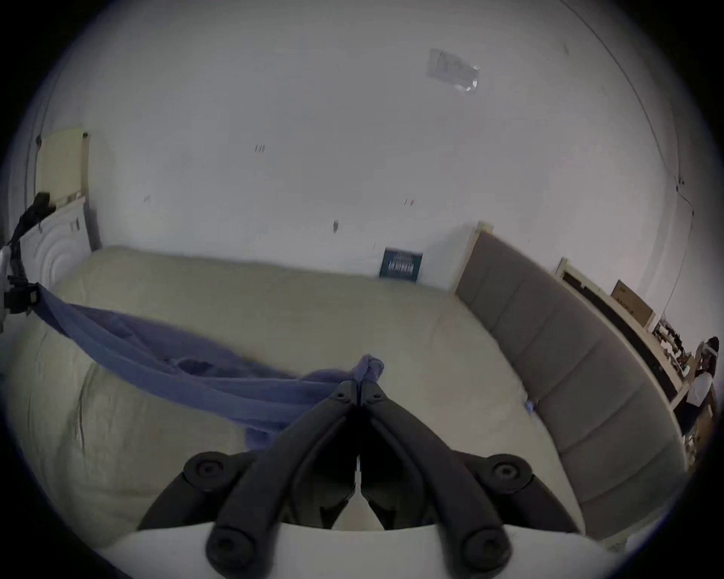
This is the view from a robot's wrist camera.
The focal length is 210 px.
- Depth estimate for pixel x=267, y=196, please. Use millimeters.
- 736 millimeters
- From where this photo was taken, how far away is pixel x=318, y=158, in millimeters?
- 684 millimeters
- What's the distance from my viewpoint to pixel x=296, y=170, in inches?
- 27.6 inches
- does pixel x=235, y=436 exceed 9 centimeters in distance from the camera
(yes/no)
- yes
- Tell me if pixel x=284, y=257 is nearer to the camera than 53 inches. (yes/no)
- yes
